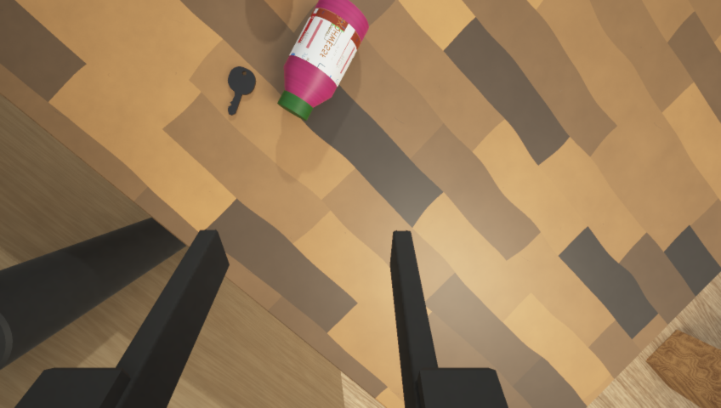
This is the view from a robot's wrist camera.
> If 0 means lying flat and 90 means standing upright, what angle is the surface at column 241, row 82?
0°
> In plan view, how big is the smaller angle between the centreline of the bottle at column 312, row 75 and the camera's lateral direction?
60°
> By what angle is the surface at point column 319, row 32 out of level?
19°
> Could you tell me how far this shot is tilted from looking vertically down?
11°
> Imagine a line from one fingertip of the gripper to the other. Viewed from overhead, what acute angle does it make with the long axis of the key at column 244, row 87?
69°
